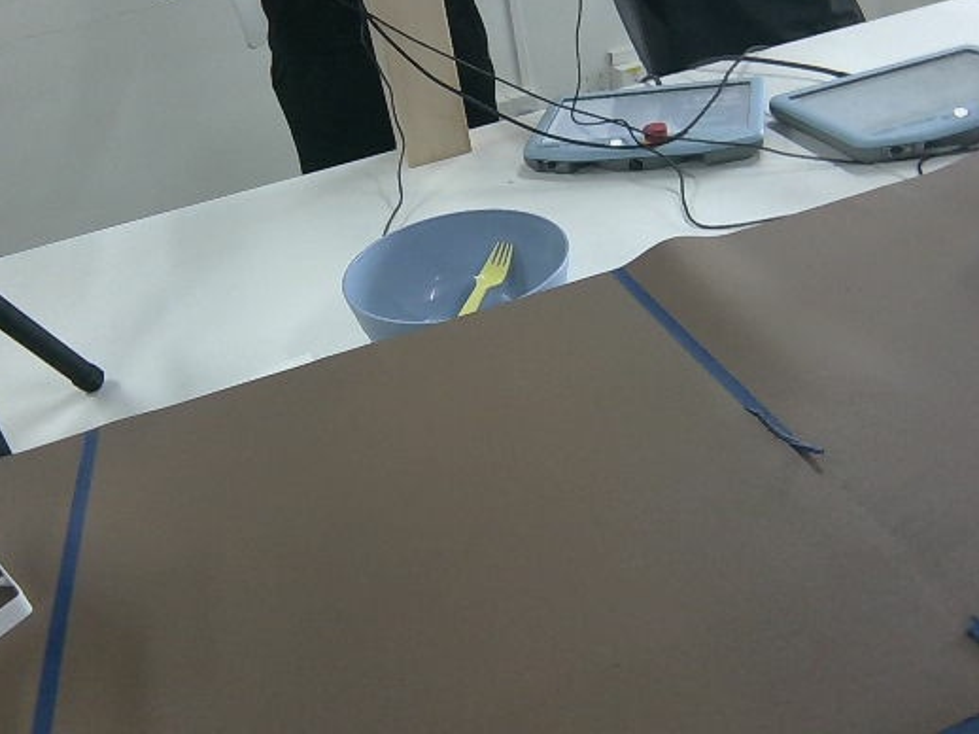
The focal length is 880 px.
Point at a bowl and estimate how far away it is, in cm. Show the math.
Location: (412, 279)
Edges: (345, 298), (561, 231)
Size in the image = √((561 − 345)² + (298 − 231)²) = 226 px
Physical size ≈ 19.4 cm
Depth = focal length × physical size ÷ size in the image = 880 × 19.4 ÷ 226 = 75.5 cm
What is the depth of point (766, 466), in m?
0.465
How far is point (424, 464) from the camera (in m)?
0.516
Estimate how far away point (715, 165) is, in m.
1.038
